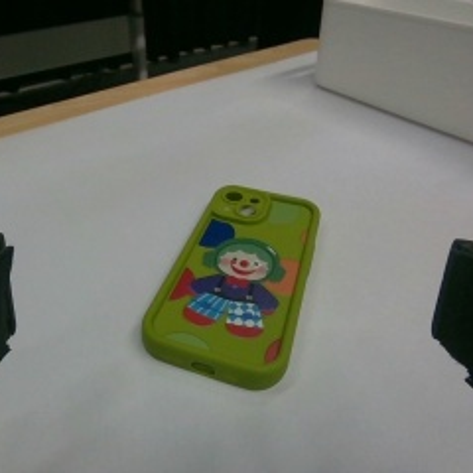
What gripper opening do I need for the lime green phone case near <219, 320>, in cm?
about 7.4 cm
